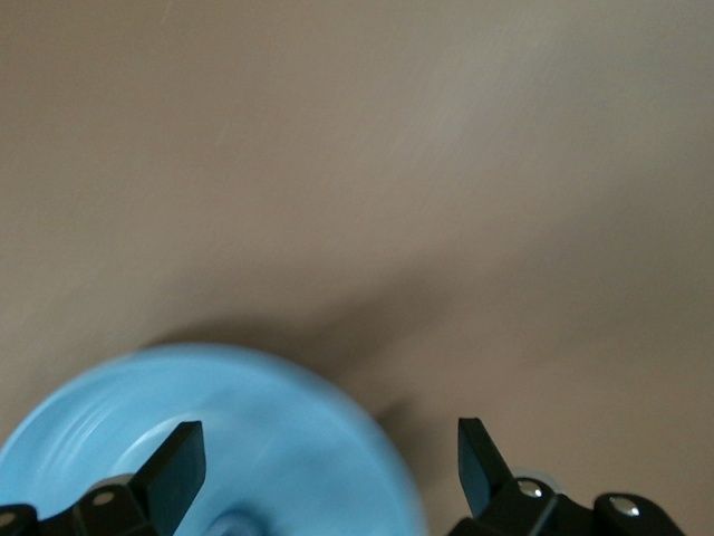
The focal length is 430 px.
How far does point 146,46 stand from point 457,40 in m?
0.137

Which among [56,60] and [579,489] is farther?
[579,489]

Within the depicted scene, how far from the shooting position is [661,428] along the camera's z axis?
208mm

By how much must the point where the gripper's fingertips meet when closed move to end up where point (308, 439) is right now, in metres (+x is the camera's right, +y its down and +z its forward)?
(-0.013, 0.019, 0.035)

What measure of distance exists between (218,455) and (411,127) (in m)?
0.176

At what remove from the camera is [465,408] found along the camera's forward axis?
0.681ft

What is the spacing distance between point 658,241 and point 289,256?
0.560ft

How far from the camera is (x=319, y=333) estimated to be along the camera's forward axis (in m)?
0.204

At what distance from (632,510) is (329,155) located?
16.2 centimetres

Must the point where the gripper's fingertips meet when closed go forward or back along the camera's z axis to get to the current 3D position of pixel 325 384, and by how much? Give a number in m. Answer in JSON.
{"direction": "forward", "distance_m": 0.043}

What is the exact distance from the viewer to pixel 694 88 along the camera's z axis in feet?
0.623

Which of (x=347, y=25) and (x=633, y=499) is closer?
(x=633, y=499)

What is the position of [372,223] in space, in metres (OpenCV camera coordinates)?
(0.006, -0.021, 0.198)

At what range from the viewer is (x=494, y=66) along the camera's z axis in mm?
189

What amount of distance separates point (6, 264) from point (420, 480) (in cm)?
22.4

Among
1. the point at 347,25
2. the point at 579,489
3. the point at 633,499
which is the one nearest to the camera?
the point at 633,499

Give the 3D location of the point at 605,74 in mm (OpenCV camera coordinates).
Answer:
(109, -87, 189)

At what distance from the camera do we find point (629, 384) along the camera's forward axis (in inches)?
8.10

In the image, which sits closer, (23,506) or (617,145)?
(23,506)

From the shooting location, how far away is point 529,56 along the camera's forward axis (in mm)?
189

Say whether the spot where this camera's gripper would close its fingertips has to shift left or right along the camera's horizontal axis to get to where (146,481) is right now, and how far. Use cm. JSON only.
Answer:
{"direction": "left", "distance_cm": 4.5}

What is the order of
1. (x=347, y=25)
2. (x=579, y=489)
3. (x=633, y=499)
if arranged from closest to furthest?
(x=633, y=499), (x=347, y=25), (x=579, y=489)

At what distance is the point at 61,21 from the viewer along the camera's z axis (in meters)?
0.188

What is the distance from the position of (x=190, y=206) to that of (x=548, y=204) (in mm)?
164

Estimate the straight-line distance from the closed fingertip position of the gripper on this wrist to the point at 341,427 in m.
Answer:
0.029

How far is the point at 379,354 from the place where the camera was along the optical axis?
205mm

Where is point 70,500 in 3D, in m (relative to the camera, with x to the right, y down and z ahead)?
(-0.137, 0.110, 0.203)
